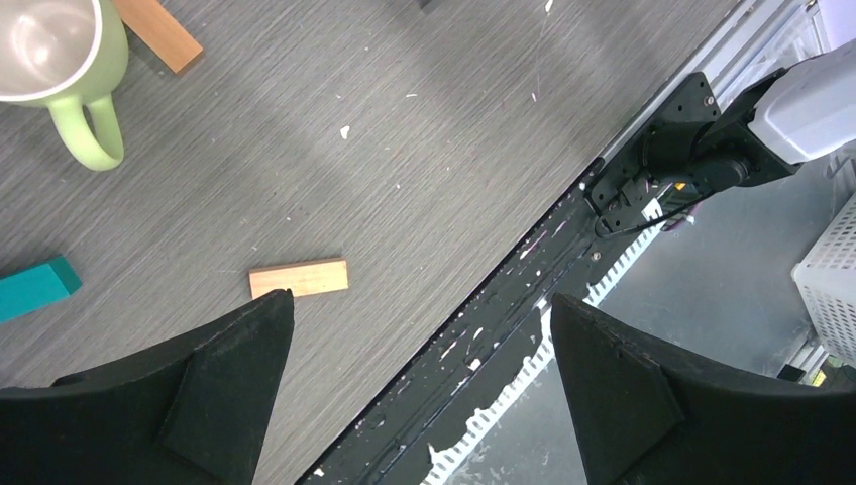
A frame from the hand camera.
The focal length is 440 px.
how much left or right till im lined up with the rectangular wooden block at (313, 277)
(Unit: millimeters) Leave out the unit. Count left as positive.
89
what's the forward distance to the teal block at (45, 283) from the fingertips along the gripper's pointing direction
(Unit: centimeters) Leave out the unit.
7.4
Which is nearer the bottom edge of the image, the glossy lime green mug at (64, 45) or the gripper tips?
the gripper tips
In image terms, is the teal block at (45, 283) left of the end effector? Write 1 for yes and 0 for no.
1
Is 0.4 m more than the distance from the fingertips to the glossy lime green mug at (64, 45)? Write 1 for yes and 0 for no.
1
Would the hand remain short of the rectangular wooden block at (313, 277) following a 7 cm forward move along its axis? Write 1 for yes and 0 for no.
1
